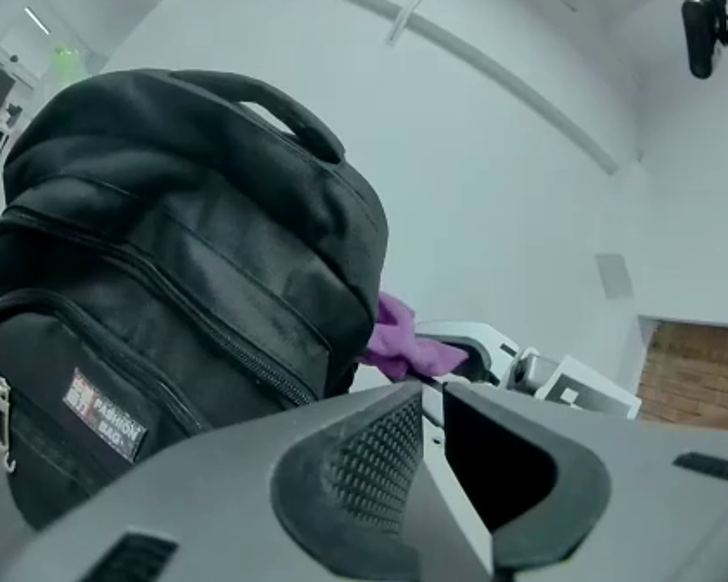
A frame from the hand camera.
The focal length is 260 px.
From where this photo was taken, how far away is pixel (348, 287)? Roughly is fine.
Roughly 15 centimeters from the viewpoint.
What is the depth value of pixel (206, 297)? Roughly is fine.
13 centimeters.
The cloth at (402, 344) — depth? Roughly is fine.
It's about 19 centimeters away.
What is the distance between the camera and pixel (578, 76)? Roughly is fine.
About 74 centimeters from the camera.
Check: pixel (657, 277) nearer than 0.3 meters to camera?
No
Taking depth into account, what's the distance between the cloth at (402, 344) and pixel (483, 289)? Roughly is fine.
Around 74 centimeters, point to point.
